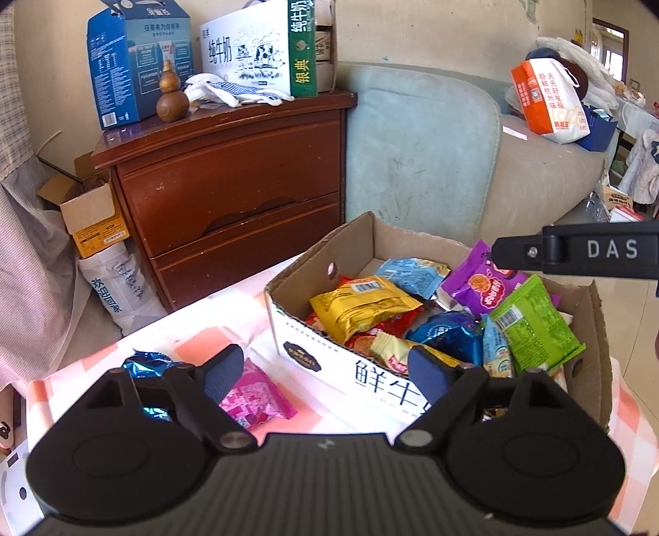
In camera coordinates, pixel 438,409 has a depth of 7 centimetres.
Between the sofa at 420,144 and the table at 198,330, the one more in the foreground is the table.
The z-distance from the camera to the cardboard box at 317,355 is 25 centimetres.
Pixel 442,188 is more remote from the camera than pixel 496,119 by 11 centimetres.
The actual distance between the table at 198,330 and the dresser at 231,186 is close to 30 centimetres.
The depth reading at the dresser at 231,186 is 52 centimetres.
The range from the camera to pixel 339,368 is 24 centimetres.
